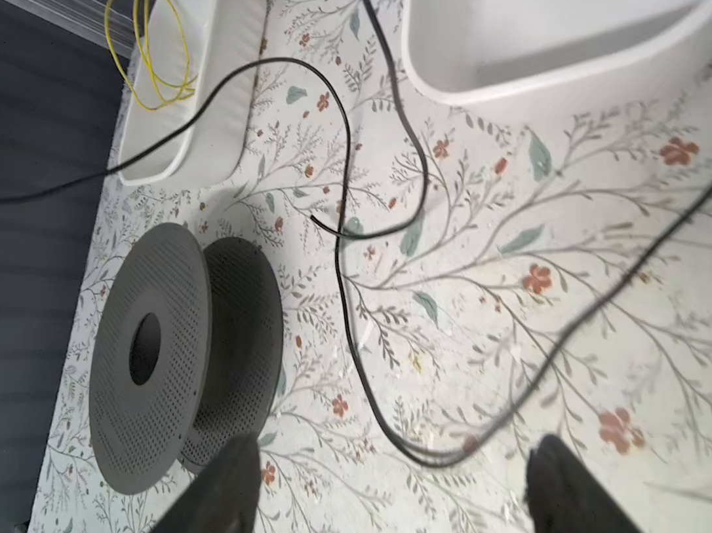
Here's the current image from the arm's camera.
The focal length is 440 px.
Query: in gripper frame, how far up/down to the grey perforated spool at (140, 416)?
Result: 20.0 centimeters down
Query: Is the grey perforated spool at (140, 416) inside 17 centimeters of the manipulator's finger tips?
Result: nope
